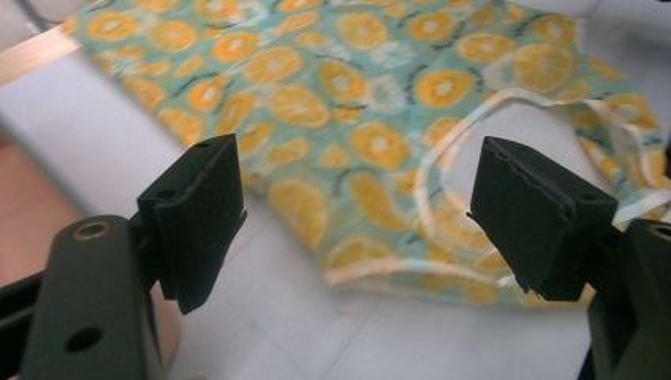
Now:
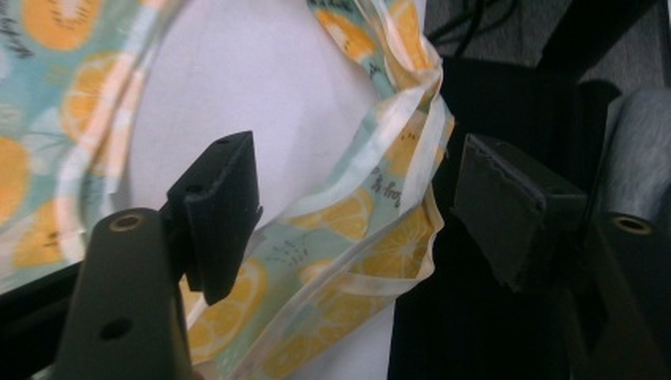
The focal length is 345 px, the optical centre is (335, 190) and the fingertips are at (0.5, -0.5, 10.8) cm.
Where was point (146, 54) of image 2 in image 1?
[475, 123]
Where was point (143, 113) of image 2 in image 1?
[465, 149]
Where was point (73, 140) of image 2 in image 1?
[428, 148]
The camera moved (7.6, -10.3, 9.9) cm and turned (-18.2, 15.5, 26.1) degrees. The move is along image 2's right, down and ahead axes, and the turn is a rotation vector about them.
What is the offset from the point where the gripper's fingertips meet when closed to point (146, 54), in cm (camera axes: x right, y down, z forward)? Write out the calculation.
Match in image 1: (475, 123)
Lens distortion: small
With the camera's turn undone = (475, 123) rotated by (18.2, -15.5, -26.1) degrees = (317, -32)
Disparity in x = 317 - 146 = 171 px
Pixels from centre = 317 - 335 = -18 px
Depth = (focal length * move right - pixels from centre * move ahead) / disparity = (345 * 7.6 - (-18) * 9.9) / 171 = (2622 - (-178.2)) / 171 = 2800.2 / 171 = 16.4 cm
Right of the camera = (x - centre x) * depth / focal length = (146 - 335) * 16.4 / 345 = -9.0 cm
Down from the camera = (y - centre y) * depth / focal length = (54 - 190) * 16.4 / 345 = -6.5 cm
From the fingertips = (right, down, depth) - fingertips = (-9.0, -6.5, 16.4) - (0.5, -0.5, 10.8) = (-9.5, -6.0, 5.6) cm
Would the fingertips close on that exact spot? no
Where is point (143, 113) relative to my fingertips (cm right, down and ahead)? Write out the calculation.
Match in image 1: (465, 149)
Lens distortion: small
With the camera's turn undone = (465, 149) rotated by (18.2, -15.5, -26.1) degrees = (319, 1)
Disparity in x = 319 - 143 = 176 px
Pixels from centre = 319 - 335 = -16 px
Depth = (focal length * move right - pixels from centre * move ahead) / disparity = (345 * 7.6 - (-16) * 9.9) / 176 = (2622 - (-158.4)) / 176 = 2780.4 / 176 = 15.8 cm
Right of the camera = (x - centre x) * depth / focal length = (143 - 335) * 15.8 / 345 = -8.8 cm
Down from the camera = (y - centre y) * depth / focal length = (113 - 190) * 15.8 / 345 = -3.5 cm
From the fingertips = (right, down, depth) - fingertips = (-8.8, -3.5, 15.8) - (0.5, -0.5, 10.8) = (-9.3, -3.0, 5.0) cm
Would the fingertips close on that exact spot? no
